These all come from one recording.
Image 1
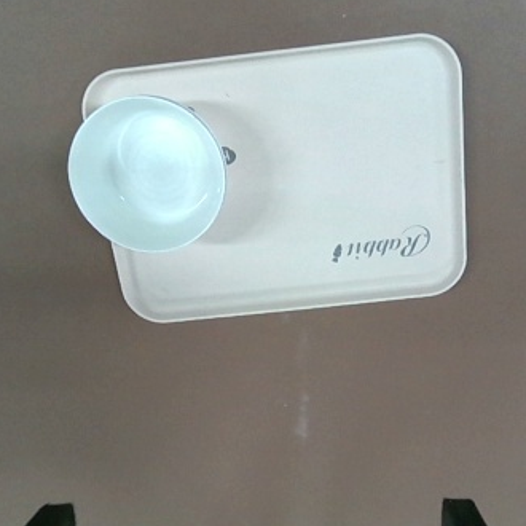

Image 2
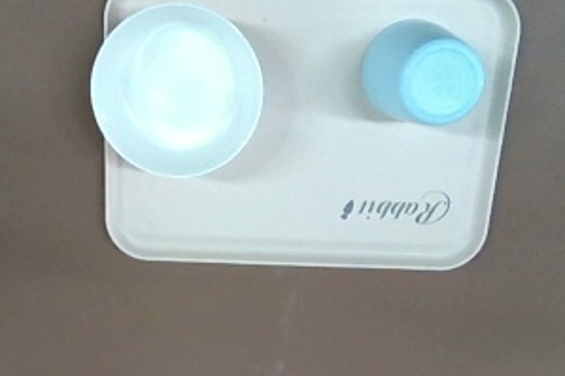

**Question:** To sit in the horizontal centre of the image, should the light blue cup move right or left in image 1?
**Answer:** right

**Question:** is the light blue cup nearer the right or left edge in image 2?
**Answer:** right

